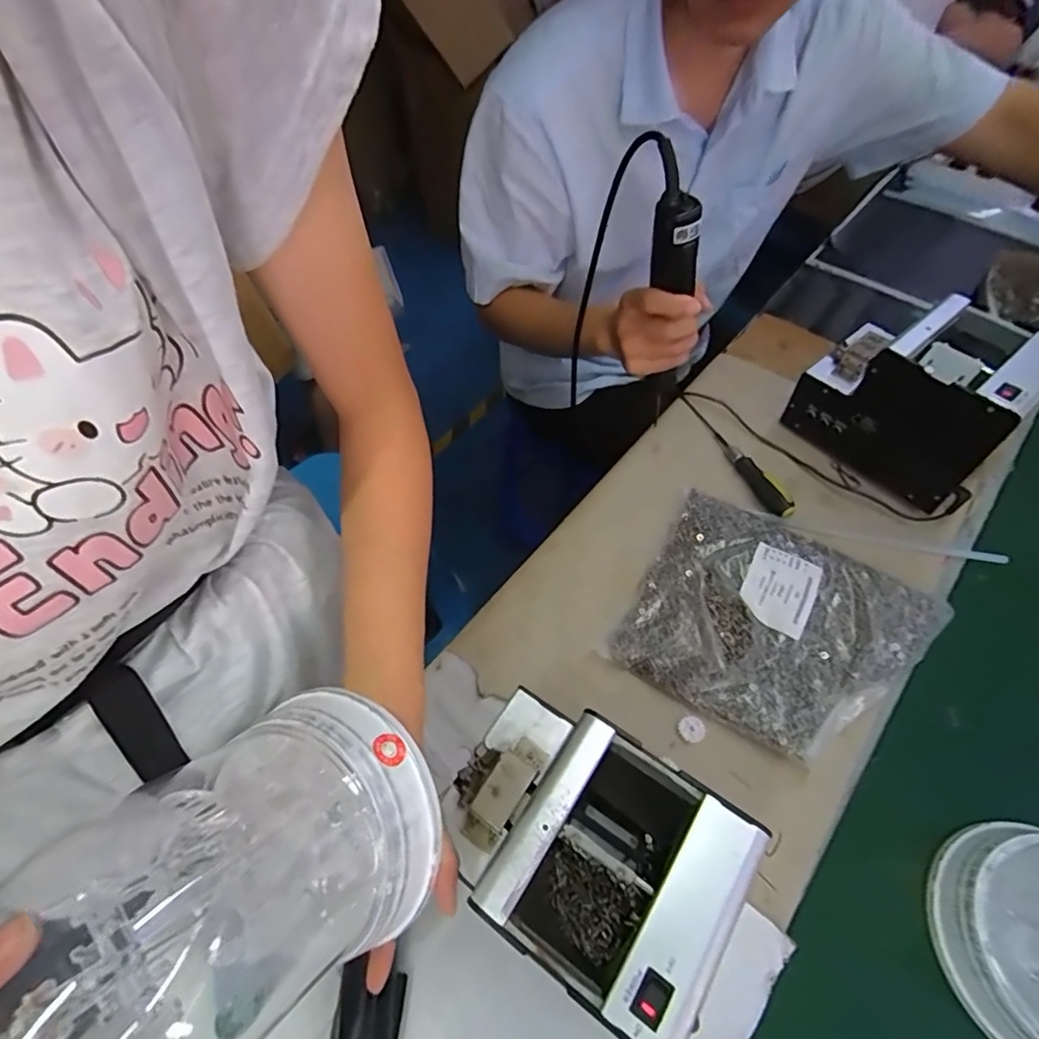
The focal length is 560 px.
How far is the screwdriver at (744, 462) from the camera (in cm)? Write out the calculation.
Edge pixels: (681, 398), (789, 514)
True size across the line of sight ≈ 17.5 cm
Apparent size = √((789 − 681)² + (514 − 398)²) = 158 px
Depth = focal length × true size ÷ apparent size = 560 × 17.5 ÷ 158 = 62.0 cm
